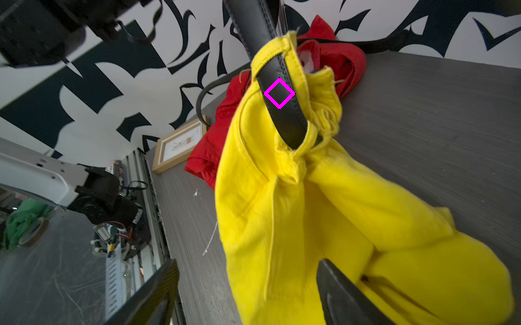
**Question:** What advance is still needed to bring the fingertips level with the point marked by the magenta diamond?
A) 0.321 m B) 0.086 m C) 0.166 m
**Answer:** B

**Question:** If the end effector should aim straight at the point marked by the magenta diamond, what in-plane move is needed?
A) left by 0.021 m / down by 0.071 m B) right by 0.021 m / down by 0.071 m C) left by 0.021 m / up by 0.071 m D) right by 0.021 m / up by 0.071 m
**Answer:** D

